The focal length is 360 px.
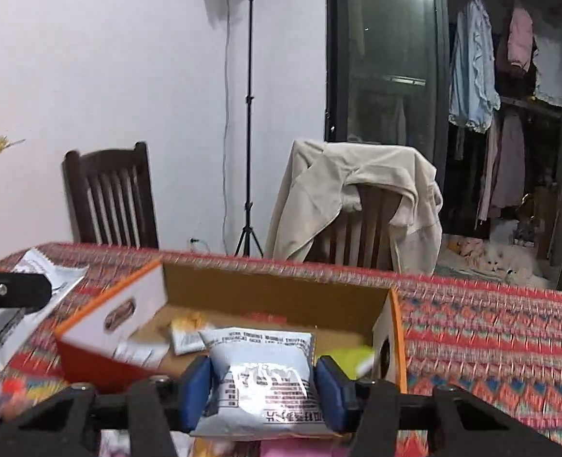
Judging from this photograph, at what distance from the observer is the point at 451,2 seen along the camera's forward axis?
2.07m

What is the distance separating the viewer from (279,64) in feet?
5.83

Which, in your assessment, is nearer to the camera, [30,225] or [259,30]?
[30,225]

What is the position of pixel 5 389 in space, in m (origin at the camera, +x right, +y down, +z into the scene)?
(-0.253, 0.137, 0.230)

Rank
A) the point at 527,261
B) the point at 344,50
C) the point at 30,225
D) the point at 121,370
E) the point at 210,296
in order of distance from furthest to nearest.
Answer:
the point at 527,261 → the point at 344,50 → the point at 30,225 → the point at 210,296 → the point at 121,370

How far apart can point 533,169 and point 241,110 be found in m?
3.01

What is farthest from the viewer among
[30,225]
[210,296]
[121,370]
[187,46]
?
[187,46]

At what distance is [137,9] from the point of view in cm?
107.7

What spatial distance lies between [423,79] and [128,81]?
1.57m

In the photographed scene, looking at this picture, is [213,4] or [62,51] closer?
[62,51]

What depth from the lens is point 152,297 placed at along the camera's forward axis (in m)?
0.48

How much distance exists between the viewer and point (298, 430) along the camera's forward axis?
0.10 metres

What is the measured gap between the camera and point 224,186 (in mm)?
1892

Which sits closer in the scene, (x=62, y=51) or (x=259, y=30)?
(x=62, y=51)

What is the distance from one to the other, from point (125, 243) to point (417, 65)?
5.876ft

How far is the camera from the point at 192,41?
58.75 inches

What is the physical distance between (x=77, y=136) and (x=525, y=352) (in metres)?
1.15

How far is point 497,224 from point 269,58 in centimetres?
280.7

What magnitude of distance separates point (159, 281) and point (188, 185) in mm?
1144

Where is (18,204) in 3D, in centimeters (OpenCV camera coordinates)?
(-63.5, -8.2, 70.7)

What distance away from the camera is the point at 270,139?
186.7 cm

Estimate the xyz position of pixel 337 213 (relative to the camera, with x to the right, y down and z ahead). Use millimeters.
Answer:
(187, -52, 1186)

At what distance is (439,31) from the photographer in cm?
168.0
